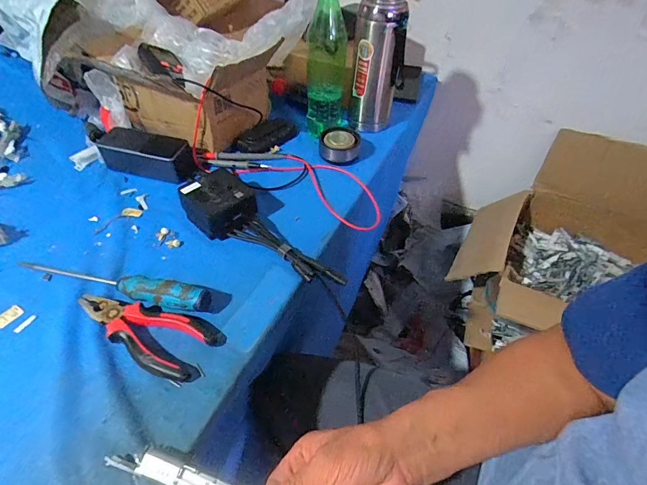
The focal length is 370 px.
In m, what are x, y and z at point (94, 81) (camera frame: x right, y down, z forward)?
(-0.370, -0.260, 0.600)

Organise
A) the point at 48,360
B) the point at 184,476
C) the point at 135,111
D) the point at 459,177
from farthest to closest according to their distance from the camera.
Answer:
the point at 459,177 > the point at 135,111 > the point at 48,360 > the point at 184,476

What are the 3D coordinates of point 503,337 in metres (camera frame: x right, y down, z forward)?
(0.416, 0.220, 0.857)

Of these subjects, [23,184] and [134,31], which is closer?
[23,184]

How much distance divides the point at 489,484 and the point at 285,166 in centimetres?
48.0

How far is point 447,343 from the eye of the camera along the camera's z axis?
102.3 cm

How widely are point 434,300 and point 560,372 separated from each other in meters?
0.720

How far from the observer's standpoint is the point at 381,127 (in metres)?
0.674

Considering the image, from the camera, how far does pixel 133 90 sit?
0.589 m

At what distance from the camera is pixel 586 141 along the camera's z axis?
77.4 cm

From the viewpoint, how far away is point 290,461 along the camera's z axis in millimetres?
321

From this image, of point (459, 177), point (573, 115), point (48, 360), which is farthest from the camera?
point (459, 177)

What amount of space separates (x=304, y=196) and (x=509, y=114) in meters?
0.585

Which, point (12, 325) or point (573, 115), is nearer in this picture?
point (12, 325)

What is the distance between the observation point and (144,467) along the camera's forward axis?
11.85 inches

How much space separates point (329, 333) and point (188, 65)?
653 mm

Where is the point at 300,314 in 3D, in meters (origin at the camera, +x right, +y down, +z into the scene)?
(-0.056, 0.178, 0.912)

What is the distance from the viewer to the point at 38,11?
0.565 meters

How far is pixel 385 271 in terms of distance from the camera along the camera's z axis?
1041 mm

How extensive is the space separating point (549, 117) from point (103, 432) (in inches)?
37.85

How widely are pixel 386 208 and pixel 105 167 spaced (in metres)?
0.617

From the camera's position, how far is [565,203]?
0.852m
